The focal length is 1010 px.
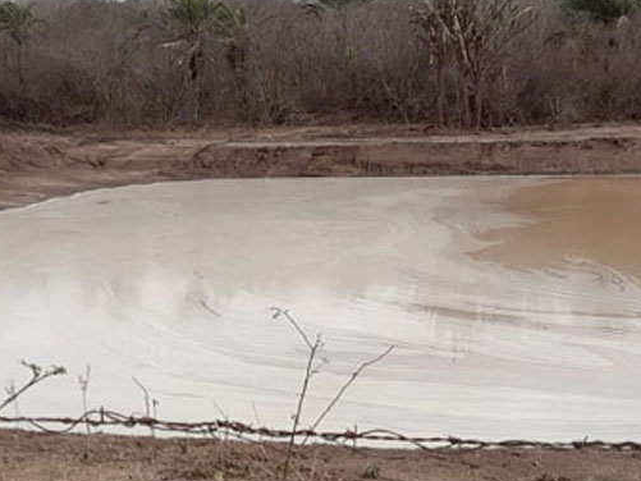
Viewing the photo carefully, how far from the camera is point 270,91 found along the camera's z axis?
24018mm

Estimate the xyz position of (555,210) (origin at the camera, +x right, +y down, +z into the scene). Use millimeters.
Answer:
(3244, -414, 13887)

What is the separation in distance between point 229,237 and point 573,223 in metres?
4.33

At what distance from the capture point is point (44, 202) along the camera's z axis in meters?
15.7

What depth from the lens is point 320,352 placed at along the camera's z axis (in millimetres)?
6945

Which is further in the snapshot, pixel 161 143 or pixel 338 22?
pixel 338 22

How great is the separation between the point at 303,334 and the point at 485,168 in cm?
1191

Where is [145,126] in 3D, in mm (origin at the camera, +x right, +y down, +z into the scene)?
(-4150, -2712, 24057)

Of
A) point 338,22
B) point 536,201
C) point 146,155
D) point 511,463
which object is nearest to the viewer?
point 511,463

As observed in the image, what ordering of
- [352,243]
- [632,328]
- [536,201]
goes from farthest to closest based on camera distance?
[536,201] > [352,243] > [632,328]

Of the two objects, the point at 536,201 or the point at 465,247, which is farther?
the point at 536,201

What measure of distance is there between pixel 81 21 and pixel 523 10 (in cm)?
1598

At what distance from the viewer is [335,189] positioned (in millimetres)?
16828

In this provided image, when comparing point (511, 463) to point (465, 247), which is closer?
point (511, 463)

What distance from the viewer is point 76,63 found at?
26.0 meters

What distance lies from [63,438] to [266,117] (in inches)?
758

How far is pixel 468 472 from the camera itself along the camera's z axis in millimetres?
4264

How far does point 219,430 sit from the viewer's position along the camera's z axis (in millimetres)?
5005

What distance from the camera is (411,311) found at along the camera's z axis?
8.21 m

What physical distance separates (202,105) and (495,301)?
16879 mm

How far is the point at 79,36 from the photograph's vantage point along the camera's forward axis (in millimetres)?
28456

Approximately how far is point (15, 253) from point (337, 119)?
13.6m

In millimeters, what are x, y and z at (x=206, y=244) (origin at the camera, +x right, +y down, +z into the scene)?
(-1307, 51, 11652)
